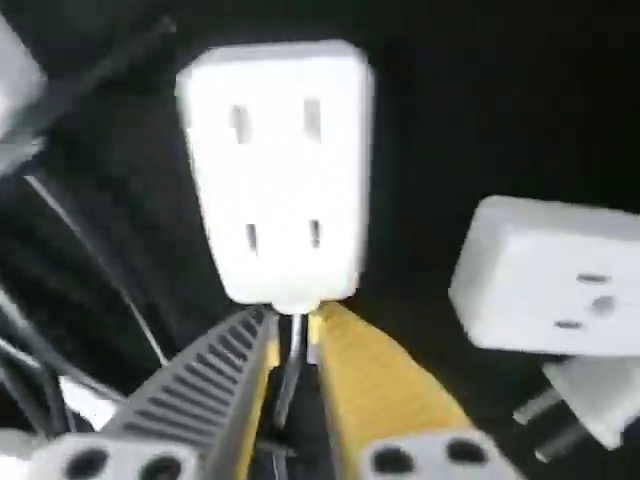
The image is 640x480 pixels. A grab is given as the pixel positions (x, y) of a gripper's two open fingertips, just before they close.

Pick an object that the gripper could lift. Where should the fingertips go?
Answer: [[147, 199], [422, 193]]

